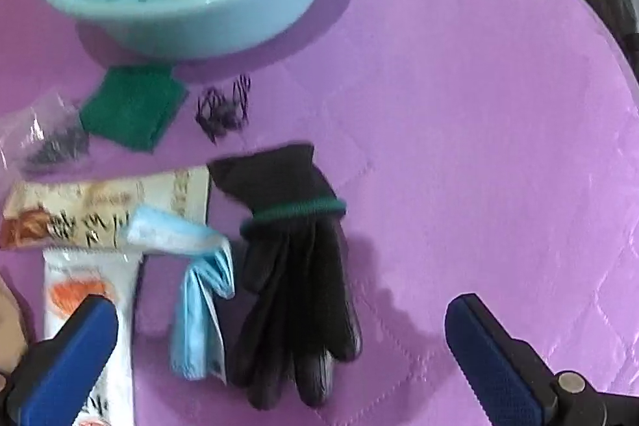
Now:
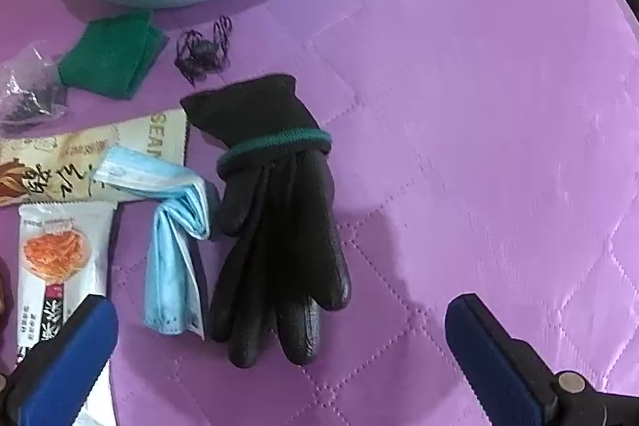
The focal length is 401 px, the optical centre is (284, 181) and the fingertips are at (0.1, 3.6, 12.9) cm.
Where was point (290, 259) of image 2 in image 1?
[307, 316]
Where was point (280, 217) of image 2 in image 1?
[299, 277]
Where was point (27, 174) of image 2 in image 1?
[52, 220]
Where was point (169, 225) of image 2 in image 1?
[198, 283]
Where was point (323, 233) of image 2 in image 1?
[339, 294]
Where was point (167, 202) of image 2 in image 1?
[197, 262]
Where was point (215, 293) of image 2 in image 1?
[237, 344]
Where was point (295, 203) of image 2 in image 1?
[313, 266]
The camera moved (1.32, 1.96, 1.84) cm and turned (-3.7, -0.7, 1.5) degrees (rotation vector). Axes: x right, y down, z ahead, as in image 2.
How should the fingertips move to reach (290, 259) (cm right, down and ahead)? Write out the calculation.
Match in image 1: (307, 316)
Lens distortion: too large to triangulate
Estimated depth ≈ 17.7 cm
Right of the camera = (x - centre x) * depth / focal length = (290 - 284) * 17.7 / 401 = 0.3 cm
Down from the camera = (y - centre y) * depth / focal length = (259 - 181) * 17.7 / 401 = 3.4 cm
From the fingertips = (right, down, depth) - fingertips = (0.3, 3.4, 17.7) - (0.1, 3.6, 12.9) = (0.2, -0.2, 4.8) cm
Would the fingertips close on that exact spot? no
